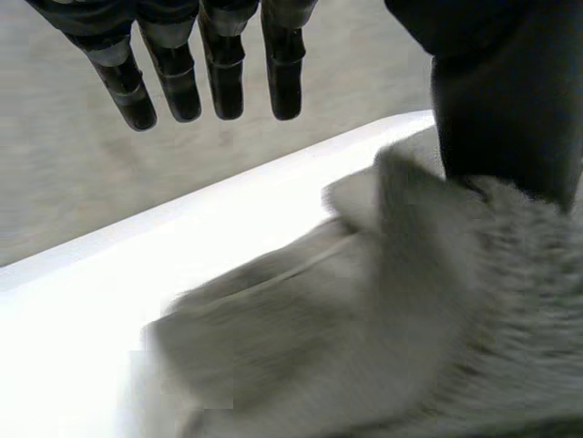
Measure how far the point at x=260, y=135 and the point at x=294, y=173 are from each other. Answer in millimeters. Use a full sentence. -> The point at x=260, y=135 and the point at x=294, y=173 sit about 182 mm from each other.
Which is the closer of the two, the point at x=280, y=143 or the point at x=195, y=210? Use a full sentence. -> Depth-wise, of the point at x=280, y=143 and the point at x=195, y=210, the nearer is the point at x=195, y=210.
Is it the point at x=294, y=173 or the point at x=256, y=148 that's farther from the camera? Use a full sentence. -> For the point at x=294, y=173 versus the point at x=256, y=148, the deeper object is the point at x=256, y=148.
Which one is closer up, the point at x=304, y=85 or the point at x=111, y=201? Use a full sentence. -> Out of the point at x=304, y=85 and the point at x=111, y=201, closest to the camera is the point at x=111, y=201.
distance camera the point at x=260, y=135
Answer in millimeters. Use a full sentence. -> In this image, the depth of the point at x=260, y=135 is roughly 697 mm.
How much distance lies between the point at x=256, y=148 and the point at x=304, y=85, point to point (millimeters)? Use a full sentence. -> As the crow flies, the point at x=256, y=148 to the point at x=304, y=85 is 174 mm.
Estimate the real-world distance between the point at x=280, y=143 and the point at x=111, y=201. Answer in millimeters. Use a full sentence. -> The Euclidean distance from the point at x=280, y=143 to the point at x=111, y=201 measures 331 mm.
